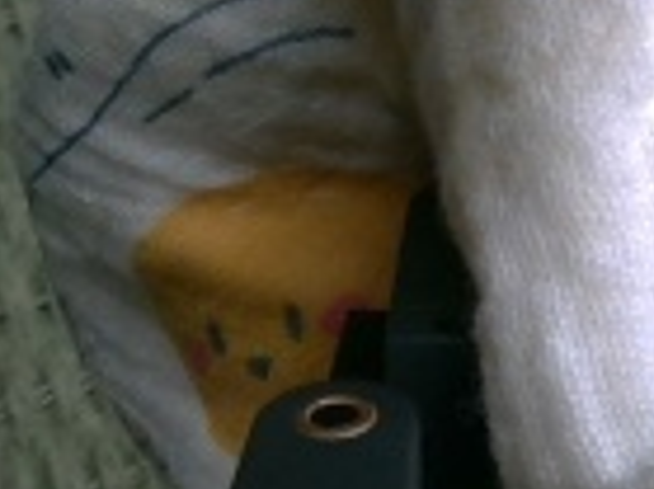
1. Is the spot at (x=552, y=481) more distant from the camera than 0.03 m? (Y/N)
Y.
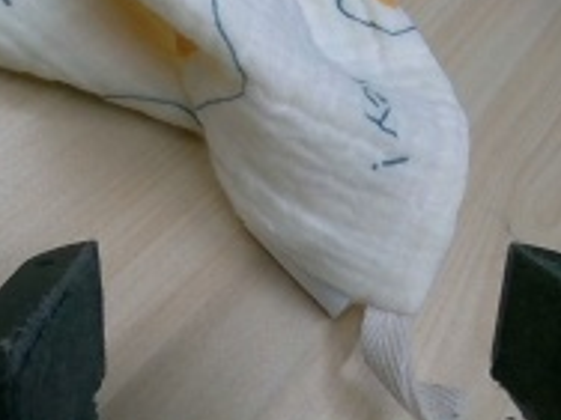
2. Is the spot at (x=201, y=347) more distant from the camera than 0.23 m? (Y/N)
N.
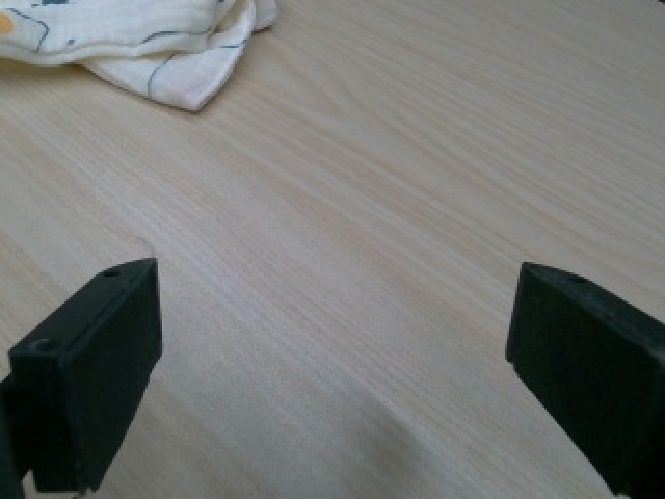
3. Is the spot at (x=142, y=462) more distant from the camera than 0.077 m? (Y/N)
Y.
